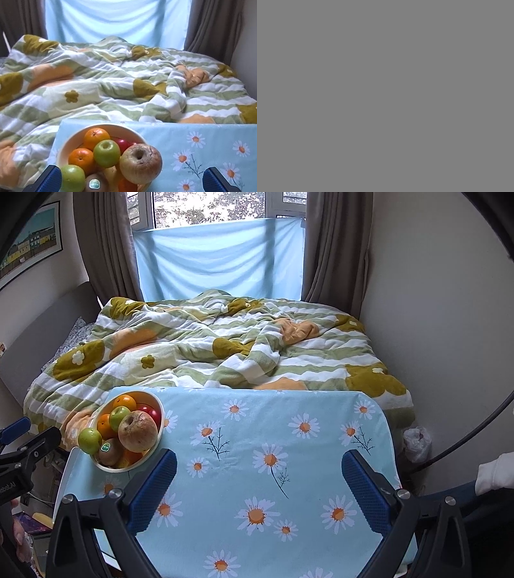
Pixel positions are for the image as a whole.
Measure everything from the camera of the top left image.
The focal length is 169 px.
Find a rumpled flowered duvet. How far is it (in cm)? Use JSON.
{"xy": [84, 94], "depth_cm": 75.4}
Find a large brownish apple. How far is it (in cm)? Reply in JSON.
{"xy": [140, 164], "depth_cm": 25.9}
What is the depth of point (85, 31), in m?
1.349
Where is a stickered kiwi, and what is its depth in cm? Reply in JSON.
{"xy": [94, 188], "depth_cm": 26.7}
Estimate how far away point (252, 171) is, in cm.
34.6
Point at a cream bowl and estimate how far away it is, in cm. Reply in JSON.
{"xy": [80, 133], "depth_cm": 36.7}
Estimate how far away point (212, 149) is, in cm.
39.5
